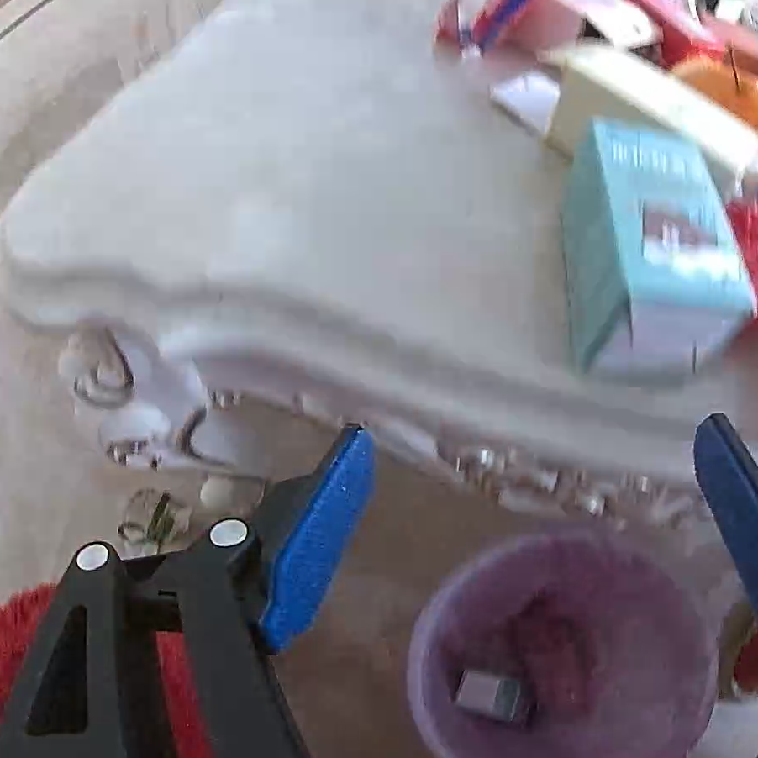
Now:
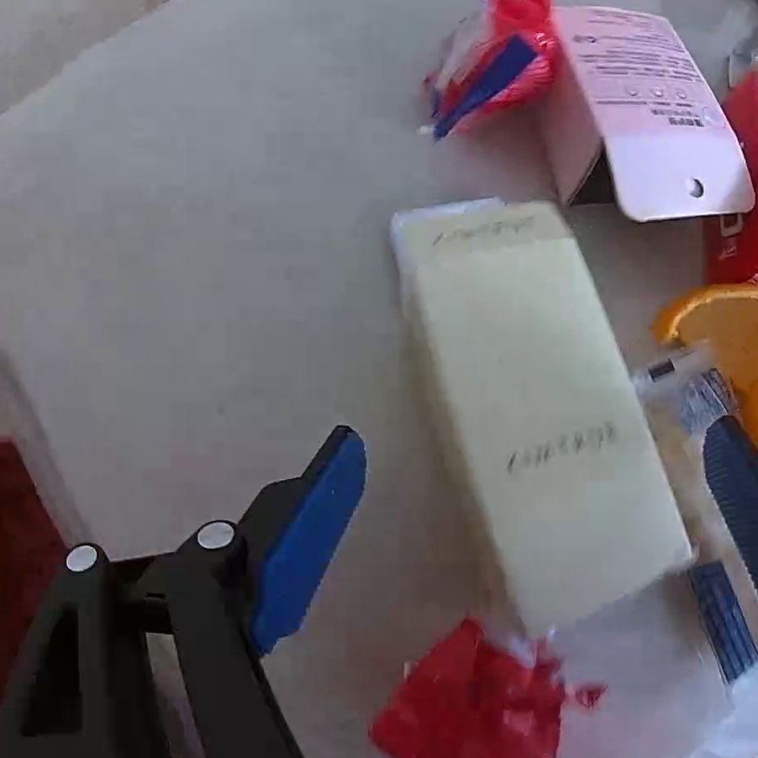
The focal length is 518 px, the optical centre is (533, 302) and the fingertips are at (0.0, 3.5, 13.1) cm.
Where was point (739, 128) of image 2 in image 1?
[632, 2]
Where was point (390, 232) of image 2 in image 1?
[490, 99]
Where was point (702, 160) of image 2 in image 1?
[630, 17]
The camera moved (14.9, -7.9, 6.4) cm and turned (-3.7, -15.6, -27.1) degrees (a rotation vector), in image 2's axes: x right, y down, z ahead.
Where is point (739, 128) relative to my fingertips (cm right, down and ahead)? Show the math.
Match in image 1: (632, 2)
Lens distortion: too large to triangulate
Depth: about 19.8 cm
Right of the camera: about 8.7 cm
Down from the camera: about -7.4 cm
Offset = (right, down, depth) - fingertips = (8.7, -7.4, 19.8) - (0.0, 3.5, 13.1) = (8.7, -10.9, 6.7) cm
Between the fingers? no
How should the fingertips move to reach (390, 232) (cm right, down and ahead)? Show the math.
Match in image 1: (490, 99)
Lens distortion: small
Corrected for the turn = (490, 99) rotated by (3.7, 15.6, 27.1) degrees = (741, 88)
Disparity in x = 741 - 390 = 351 px
Pixels from centre = 741 - 533 = 208 px
Depth = (focal length * move right - pixels from centre * move ahead) / disparity = (518 * 14.9 - 208 * 6.4) / 351 = (7718.2 - 1331.2) / 351 = 6387 / 351 = 18.2 cm
Right of the camera: about -5.2 cm
Down from the camera: about -2.6 cm
Offset = (right, down, depth) - fingertips = (-5.2, -2.6, 18.2) - (0.0, 3.5, 13.1) = (-5.2, -6.1, 5.1) cm
Between the fingers? no
